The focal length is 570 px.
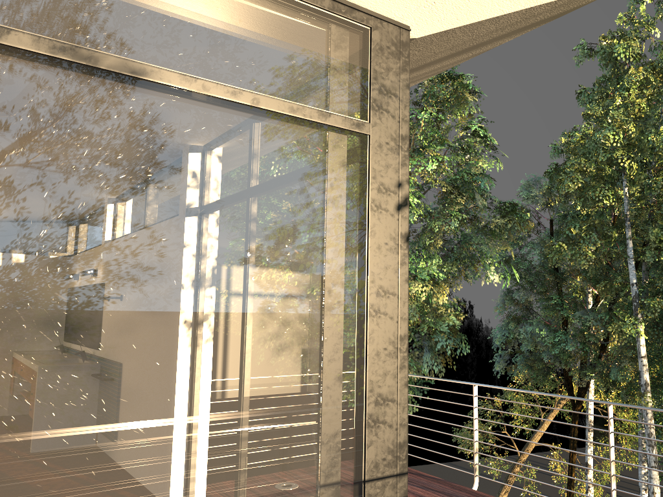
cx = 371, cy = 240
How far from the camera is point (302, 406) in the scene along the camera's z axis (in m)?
1.95

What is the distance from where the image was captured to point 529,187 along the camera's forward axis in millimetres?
16156

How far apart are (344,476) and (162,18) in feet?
5.40

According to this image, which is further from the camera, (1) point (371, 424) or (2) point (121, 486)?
(1) point (371, 424)

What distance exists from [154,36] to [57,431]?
3.85 ft

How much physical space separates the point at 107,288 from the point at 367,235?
0.94 m

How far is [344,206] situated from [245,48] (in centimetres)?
65

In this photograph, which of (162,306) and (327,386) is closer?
(162,306)

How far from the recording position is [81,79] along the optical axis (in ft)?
5.35

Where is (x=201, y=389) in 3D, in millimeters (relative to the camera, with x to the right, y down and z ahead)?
(-520, 457, 1751)

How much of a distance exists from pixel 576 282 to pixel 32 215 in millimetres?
18694

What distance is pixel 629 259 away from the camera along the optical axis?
43.3 feet

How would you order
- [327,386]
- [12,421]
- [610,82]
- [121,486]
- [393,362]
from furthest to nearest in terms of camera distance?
[610,82] → [393,362] → [327,386] → [121,486] → [12,421]

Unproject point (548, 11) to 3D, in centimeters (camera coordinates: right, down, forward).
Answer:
(77, -100, 250)

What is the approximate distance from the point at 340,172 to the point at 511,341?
15.6m

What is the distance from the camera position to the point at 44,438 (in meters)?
1.49

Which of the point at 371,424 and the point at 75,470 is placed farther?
the point at 371,424

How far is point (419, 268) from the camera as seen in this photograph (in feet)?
30.9

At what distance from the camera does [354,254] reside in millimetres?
2146

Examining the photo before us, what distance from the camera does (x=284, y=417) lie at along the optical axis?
6.27ft

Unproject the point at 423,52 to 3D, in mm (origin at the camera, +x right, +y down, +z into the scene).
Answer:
(250, -908, 2766)

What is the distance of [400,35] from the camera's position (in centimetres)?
238

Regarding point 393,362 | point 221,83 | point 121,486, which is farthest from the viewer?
point 393,362
